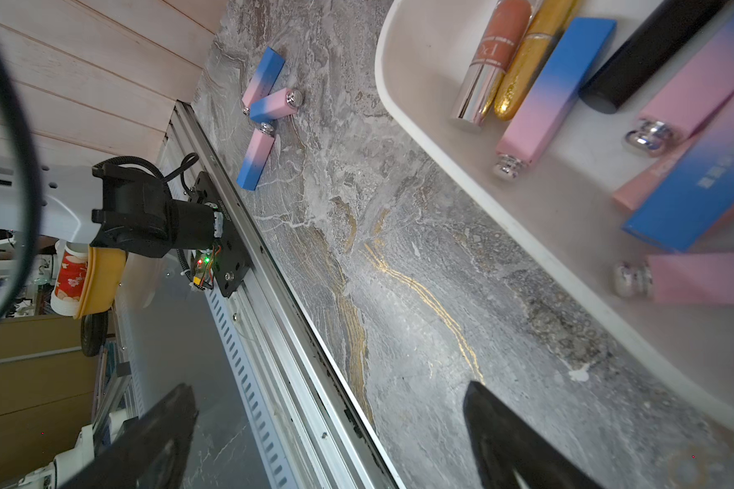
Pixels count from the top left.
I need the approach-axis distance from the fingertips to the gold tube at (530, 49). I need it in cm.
12.7cm.
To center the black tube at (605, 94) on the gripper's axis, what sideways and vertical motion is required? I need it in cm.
Right by 13.5cm / up by 8.7cm.
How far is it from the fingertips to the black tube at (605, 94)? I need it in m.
0.186m.
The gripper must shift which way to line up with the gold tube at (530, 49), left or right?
Right.
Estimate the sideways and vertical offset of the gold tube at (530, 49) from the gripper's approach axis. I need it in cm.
Right by 11.1cm / up by 10.8cm.
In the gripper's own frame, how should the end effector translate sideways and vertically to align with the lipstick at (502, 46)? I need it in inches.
Right by 3.9in / up by 4.4in.
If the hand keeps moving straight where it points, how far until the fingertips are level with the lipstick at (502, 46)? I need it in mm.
134mm.
